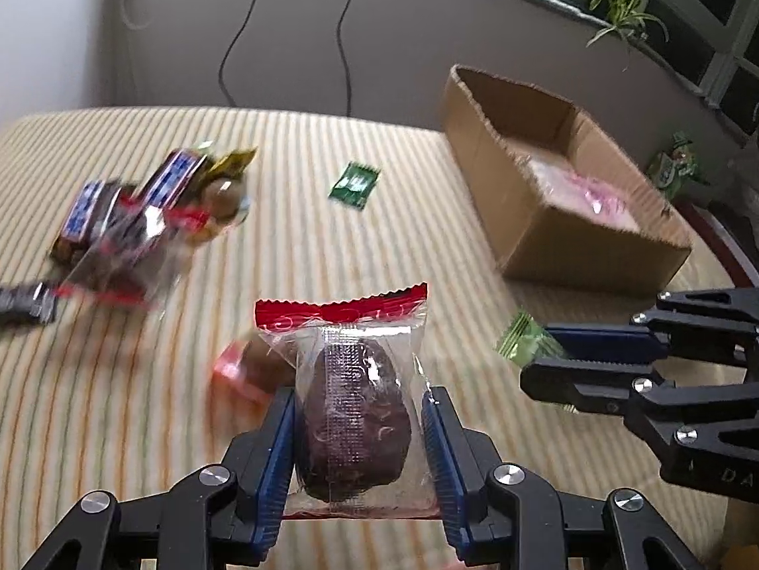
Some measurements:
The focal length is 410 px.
To narrow the gap between the green packet seen at (526, 339) and the brown snack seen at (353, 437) by nudging only the brown snack, which side of the brown snack do you touch, right or left, in the camera's view?
Answer:
left
Which is safer from a crop that removes the bottom part of the photo, the green packet seen at (526, 339) or the brown snack?
Answer:
the green packet
Moving at the same steady speed straight from the camera, which could the gripper reach first, the brown snack or the green packet seen at (526, 339)?
Answer:
the brown snack
Would the cardboard box seen at (569, 249) survive a crop that discards the right half of the image?
Answer:
no
A robot ignoring depth compares the image sizes of the brown snack and the green packet seen at (526, 339). Would it overestimate or underestimate the true size of the brown snack relative to the green packet seen at (526, 339)?
Answer:
overestimate
If I poke the green packet seen at (526, 339) on its left side, will it slide toward the centre of the photo?
Answer:
no
